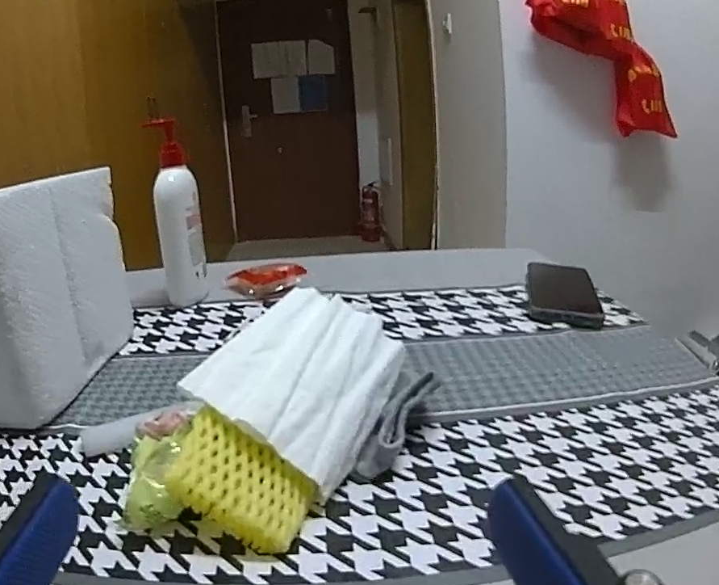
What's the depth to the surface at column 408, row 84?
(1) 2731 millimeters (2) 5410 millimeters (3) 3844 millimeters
1
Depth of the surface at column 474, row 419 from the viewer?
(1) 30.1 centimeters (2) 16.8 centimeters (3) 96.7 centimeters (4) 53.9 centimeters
1
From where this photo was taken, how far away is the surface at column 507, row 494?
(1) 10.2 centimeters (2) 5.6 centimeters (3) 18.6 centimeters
1
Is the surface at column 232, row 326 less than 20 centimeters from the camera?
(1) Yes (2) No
2
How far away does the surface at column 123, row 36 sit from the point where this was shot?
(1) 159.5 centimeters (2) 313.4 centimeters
1
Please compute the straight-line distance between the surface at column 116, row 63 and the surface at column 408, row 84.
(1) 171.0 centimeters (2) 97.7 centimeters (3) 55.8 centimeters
1
